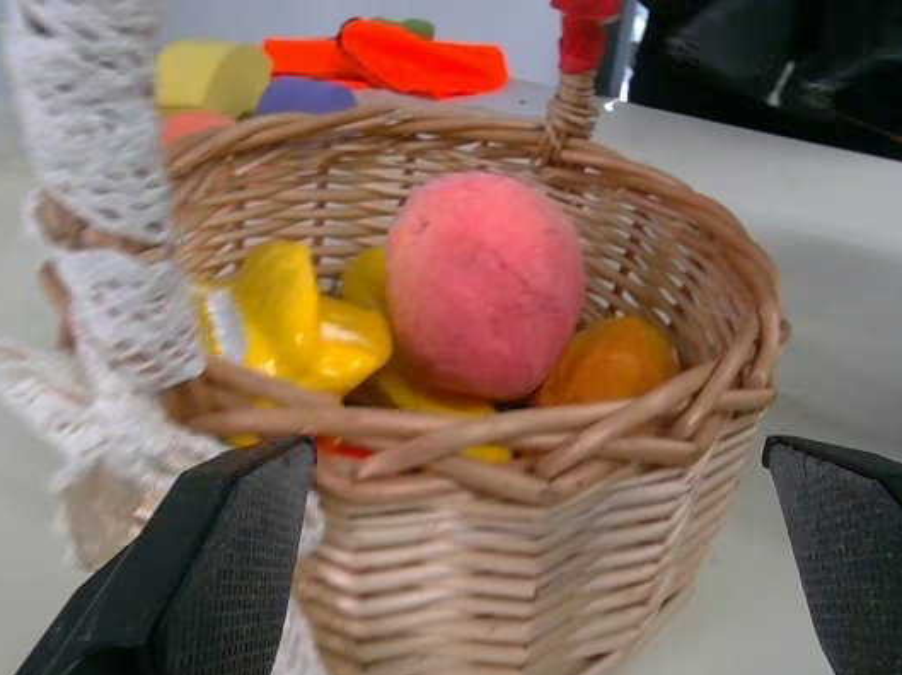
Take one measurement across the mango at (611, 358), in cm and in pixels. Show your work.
Physical span ≈ 4.0 cm
Edge pixels: (556, 365), (674, 352)
Apparent span = √((674 - 556)² + (365 - 352)²) = 119 px
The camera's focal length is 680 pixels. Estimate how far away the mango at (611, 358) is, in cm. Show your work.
Distance = focal length × physical span / apparent span = 680 × 4.0 / 119 = 22.9 cm
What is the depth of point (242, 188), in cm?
24.1
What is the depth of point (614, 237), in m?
0.258
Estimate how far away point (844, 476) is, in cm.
8.3
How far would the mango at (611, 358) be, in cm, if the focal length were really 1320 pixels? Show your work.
Distance = focal length × physical span / apparent span = 1320 × 4.0 / 119 = 44.4 cm
